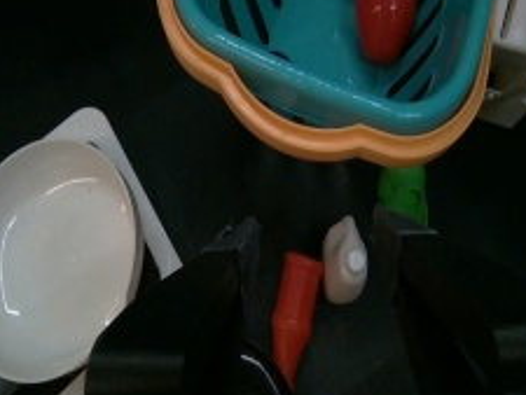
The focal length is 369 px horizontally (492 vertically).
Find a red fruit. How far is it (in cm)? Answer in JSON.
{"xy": [386, 17], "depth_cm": 29.2}
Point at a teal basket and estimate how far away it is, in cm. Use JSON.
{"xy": [324, 31], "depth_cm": 33.2}
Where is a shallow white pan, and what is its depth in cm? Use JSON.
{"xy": [66, 251], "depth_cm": 25.7}
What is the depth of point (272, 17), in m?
0.32
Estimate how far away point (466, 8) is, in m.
0.21
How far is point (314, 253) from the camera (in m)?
0.28
